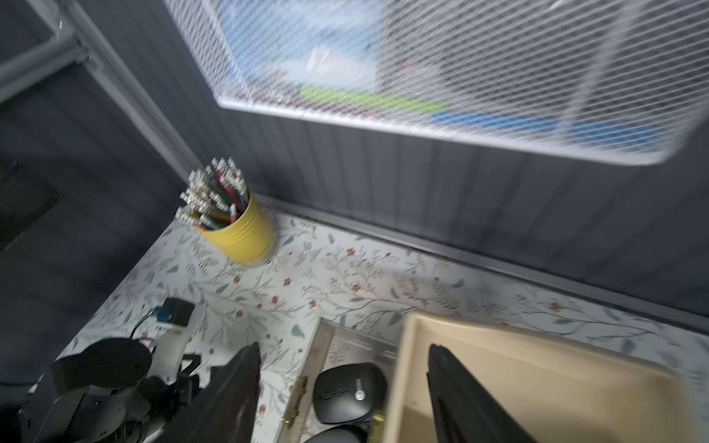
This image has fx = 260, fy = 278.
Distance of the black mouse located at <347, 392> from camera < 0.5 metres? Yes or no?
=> Yes
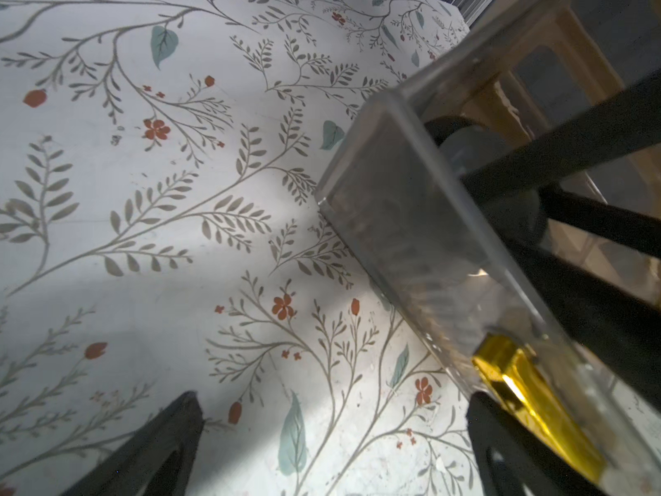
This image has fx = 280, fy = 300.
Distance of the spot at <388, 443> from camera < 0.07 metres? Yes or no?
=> No
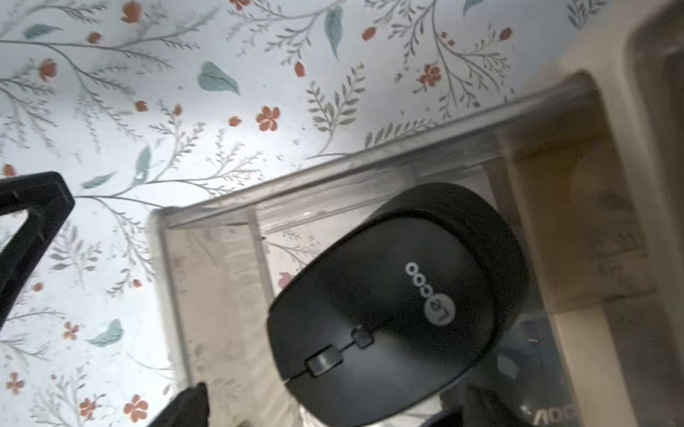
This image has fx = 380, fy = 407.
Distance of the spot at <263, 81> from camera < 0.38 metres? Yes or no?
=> Yes
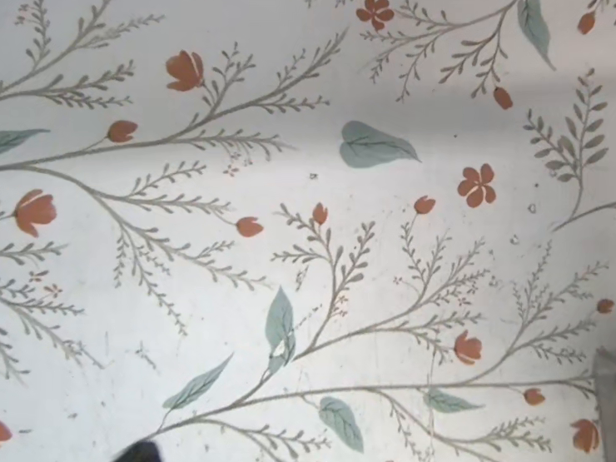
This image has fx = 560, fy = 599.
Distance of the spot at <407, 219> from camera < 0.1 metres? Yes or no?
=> No
